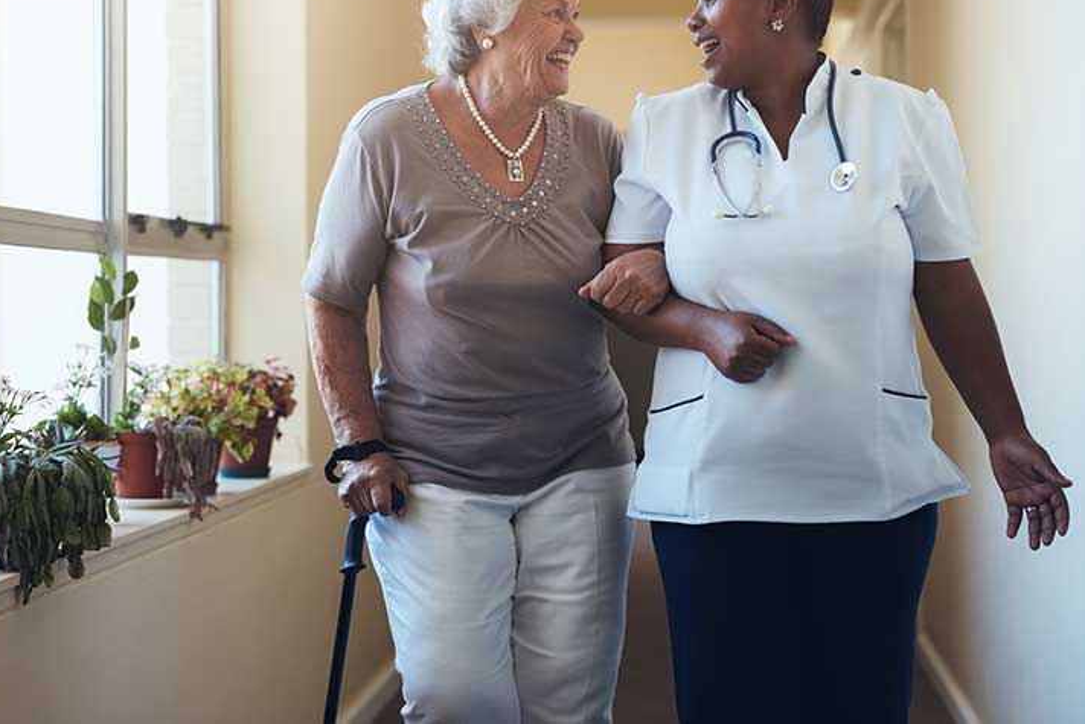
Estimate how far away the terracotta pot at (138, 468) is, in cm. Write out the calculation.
Opposite edges: (138, 431), (138, 499)
True size ~ 12.7 cm
Size in pixels = 499 - 431 = 68 px
Focal length ~ 1540 px
Distance from the camera = focal length * true size / size in pixels = 1540 * 12.7 / 68 = 287.6 cm
